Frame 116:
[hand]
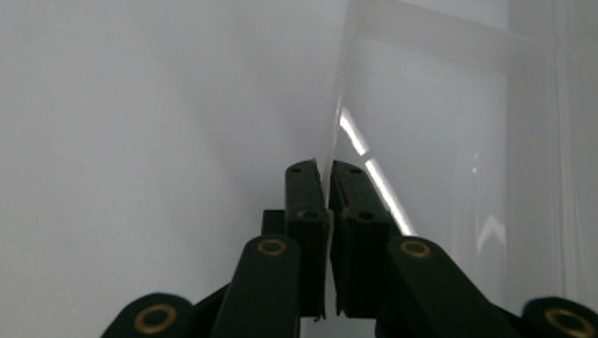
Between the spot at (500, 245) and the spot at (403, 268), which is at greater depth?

spot at (500, 245)

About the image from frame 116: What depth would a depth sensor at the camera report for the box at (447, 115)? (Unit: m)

0.134

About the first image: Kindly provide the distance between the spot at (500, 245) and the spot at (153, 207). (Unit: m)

0.108

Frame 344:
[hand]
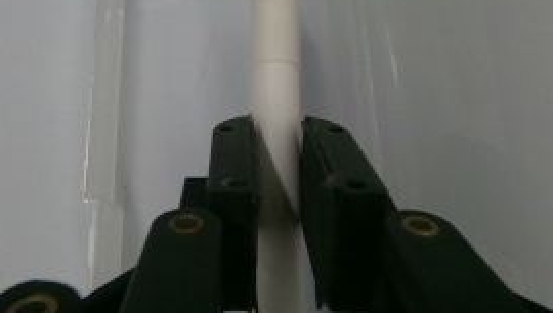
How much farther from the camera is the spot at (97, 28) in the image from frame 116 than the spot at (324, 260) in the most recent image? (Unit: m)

0.043

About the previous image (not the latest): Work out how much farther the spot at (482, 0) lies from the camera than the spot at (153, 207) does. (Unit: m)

0.037

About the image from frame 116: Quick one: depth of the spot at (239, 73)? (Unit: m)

0.125

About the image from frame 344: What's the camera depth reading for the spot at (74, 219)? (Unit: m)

0.122

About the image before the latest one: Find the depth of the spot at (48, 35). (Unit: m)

0.117

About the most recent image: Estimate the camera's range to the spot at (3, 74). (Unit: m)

0.127

